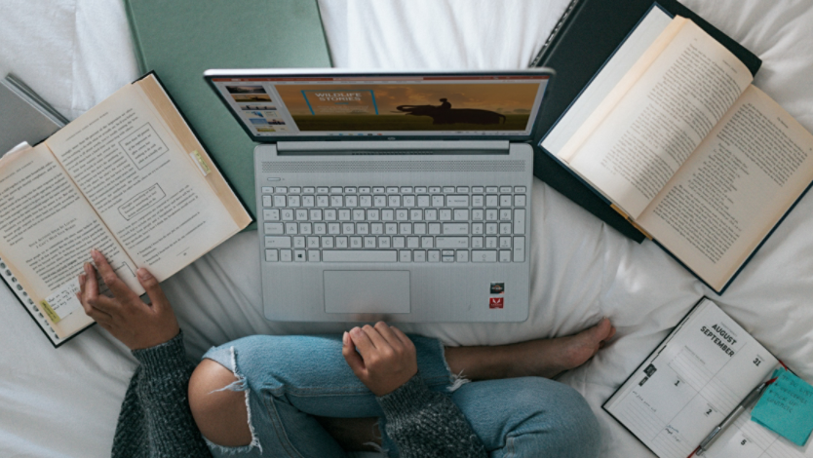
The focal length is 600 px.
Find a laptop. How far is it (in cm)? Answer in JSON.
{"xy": [392, 191], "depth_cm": 77.0}
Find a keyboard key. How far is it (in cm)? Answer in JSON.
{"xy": [359, 255], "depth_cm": 77.7}
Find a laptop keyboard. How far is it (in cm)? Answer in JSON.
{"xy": [394, 223], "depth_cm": 77.4}
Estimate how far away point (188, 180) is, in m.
0.795
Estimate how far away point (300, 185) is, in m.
0.772
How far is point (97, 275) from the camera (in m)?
0.798
